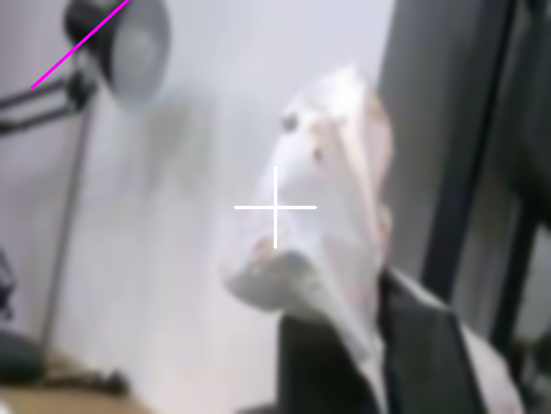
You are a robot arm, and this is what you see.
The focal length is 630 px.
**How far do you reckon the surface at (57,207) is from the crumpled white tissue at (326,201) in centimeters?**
105.7 centimetres

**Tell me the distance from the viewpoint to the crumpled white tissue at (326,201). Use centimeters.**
12.5 centimetres

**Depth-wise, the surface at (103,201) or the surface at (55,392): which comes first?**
the surface at (55,392)

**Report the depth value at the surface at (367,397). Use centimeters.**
10.9 centimetres

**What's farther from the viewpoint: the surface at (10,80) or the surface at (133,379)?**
the surface at (10,80)

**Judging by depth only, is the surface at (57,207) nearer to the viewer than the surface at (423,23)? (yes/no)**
no

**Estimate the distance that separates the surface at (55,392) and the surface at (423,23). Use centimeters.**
67.2 centimetres

